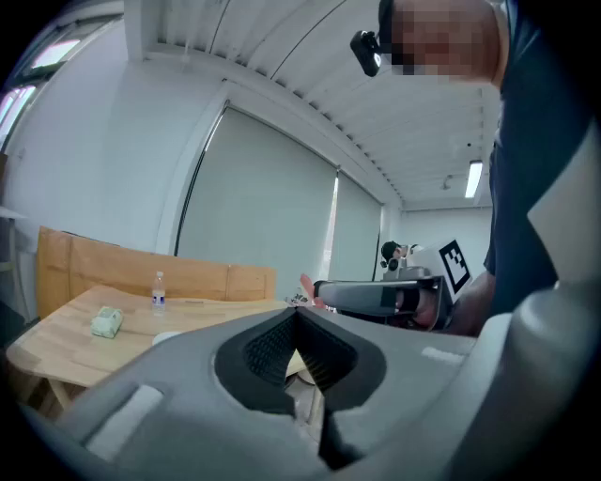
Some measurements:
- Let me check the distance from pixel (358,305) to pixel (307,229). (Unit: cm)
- 169.7 cm
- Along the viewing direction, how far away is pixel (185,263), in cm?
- 81.1 cm
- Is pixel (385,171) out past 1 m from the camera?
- yep
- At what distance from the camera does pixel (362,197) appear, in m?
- 2.610 m
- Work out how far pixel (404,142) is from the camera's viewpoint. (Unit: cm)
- 165.5 cm
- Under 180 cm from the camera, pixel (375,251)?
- nope
